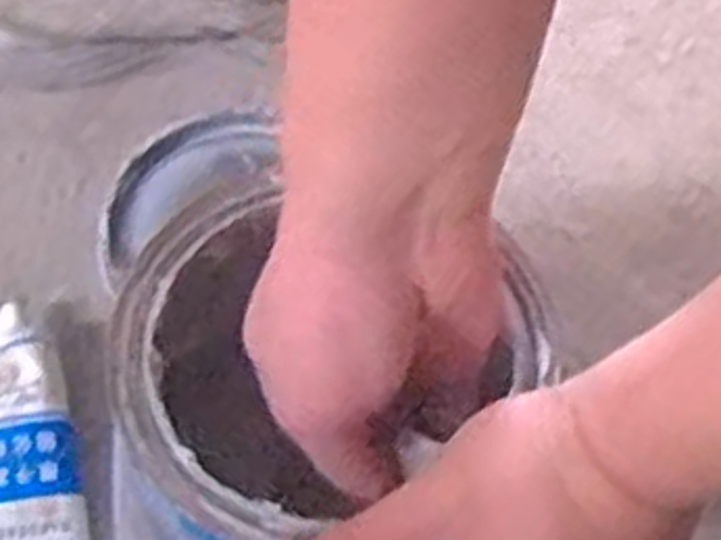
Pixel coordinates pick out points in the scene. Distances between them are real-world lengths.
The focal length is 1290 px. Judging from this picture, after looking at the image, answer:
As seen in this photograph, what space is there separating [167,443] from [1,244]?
0.258m

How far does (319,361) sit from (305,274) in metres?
0.029

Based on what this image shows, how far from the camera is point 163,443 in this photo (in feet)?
1.418

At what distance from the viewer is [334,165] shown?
37.4 centimetres

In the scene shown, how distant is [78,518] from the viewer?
56.2 centimetres

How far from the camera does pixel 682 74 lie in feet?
2.336

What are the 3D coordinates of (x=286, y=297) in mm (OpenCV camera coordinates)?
(-23, 8, 397)

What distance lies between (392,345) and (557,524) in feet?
0.239

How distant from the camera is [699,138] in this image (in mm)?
689

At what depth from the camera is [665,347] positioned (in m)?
0.350

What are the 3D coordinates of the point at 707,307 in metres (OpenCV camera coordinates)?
(0.091, 0.010, 0.337)

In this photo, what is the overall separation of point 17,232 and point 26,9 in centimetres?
11.4

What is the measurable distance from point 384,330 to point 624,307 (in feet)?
0.905

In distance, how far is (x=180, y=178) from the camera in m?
0.666

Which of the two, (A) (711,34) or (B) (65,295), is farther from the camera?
(A) (711,34)

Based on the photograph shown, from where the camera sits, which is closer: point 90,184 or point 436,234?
point 436,234

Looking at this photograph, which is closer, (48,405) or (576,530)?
(576,530)

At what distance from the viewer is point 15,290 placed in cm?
63.6

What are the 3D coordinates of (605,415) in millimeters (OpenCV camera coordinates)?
(71, 42, 376)

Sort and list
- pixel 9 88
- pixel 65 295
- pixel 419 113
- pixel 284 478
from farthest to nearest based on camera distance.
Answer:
pixel 9 88, pixel 65 295, pixel 284 478, pixel 419 113

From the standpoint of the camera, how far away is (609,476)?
1.267ft

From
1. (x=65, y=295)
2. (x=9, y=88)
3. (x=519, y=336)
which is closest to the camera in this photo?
(x=519, y=336)

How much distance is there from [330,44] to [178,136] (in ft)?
1.064
